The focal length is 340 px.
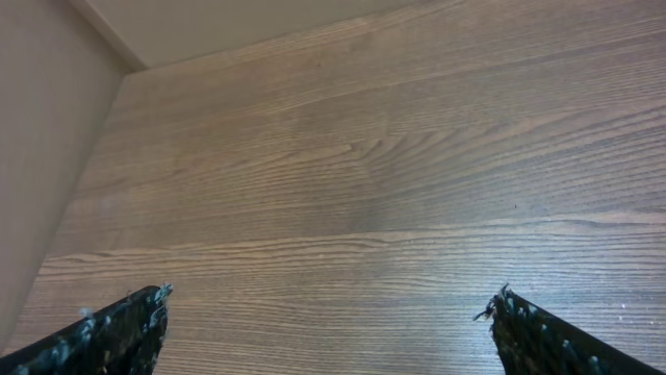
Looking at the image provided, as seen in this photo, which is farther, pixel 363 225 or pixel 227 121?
pixel 227 121

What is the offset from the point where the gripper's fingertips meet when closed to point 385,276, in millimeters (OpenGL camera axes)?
(54, -57, -251)

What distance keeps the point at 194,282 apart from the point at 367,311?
0.22m

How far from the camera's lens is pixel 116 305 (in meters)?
0.08

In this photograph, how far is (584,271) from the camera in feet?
0.98

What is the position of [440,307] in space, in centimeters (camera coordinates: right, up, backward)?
(10.1, -11.3, -31.8)

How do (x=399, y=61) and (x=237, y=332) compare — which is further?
(x=399, y=61)

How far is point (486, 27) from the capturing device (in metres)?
0.47

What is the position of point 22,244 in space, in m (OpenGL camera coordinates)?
(-0.457, -0.082, -0.491)

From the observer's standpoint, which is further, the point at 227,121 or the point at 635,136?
the point at 227,121

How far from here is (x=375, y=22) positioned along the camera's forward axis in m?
0.54

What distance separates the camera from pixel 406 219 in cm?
36.9

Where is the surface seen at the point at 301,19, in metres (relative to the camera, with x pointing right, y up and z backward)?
(-0.055, 0.284, -0.567)

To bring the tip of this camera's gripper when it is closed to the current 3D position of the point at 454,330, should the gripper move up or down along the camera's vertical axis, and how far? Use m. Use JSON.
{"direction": "down", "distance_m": 0.096}

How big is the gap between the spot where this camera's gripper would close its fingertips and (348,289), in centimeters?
26.7

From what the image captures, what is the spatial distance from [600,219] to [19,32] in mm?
809

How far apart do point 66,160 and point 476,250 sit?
64.4 centimetres

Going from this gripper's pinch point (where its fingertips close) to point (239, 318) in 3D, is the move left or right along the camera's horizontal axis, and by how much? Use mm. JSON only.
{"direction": "left", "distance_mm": 103}

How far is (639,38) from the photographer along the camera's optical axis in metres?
0.39

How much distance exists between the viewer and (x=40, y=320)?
451 millimetres

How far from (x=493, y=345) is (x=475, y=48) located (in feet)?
1.21

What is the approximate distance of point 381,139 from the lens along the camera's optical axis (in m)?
0.43

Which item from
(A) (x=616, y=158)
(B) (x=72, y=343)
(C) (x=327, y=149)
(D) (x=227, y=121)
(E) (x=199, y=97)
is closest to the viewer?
(B) (x=72, y=343)

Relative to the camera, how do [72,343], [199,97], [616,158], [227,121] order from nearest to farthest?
[72,343] → [616,158] → [227,121] → [199,97]

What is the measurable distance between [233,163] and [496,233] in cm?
34.8

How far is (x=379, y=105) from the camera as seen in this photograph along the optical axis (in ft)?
1.50

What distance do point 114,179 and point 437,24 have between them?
0.56m
